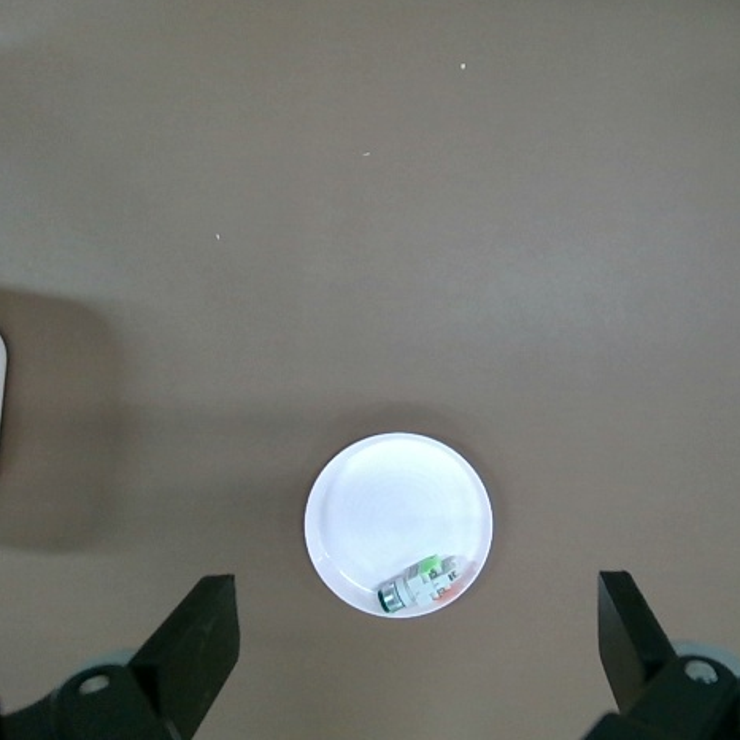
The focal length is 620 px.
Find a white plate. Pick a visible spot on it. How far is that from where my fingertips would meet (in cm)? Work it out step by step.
Where the fingertips would meet: pixel (417, 585), depth ≈ 16.4 cm
White plate: pixel (399, 518), depth ≈ 61.7 cm
Ahead = object depth - fingertip depth = 61.7 - 16.4 = 45.3 cm
Right of the fingertips ≈ -4.8 cm
Down from the fingertips ≈ 9.8 cm
Distance = √(ahead² + right² + down²) = √(45.3² + (-4.8)² + 9.8²) = 46.6 cm
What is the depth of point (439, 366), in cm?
61.7
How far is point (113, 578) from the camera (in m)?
0.617
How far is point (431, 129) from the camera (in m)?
0.608
